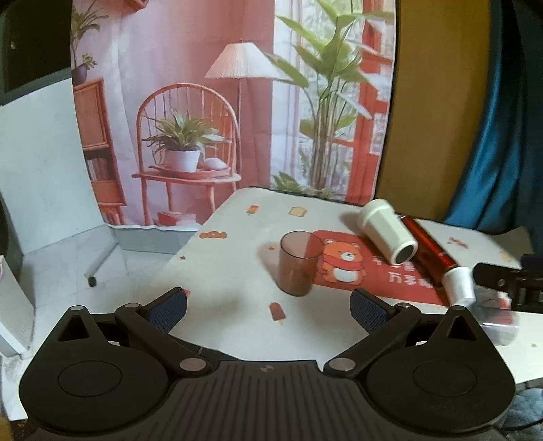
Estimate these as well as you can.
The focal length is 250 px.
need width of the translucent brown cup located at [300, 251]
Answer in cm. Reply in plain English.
Side to side, the width of the translucent brown cup located at [300, 251] is about 6 centimeters.

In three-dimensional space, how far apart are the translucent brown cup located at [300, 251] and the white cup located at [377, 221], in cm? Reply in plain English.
Straight-line distance, the translucent brown cup located at [300, 251] to the white cup located at [377, 221]: 21 centimeters.

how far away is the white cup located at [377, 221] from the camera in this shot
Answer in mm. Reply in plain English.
The white cup located at [377, 221] sits 499 millimeters from the camera.

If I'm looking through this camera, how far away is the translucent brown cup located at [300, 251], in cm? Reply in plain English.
The z-distance from the camera to the translucent brown cup located at [300, 251] is 40 centimeters.

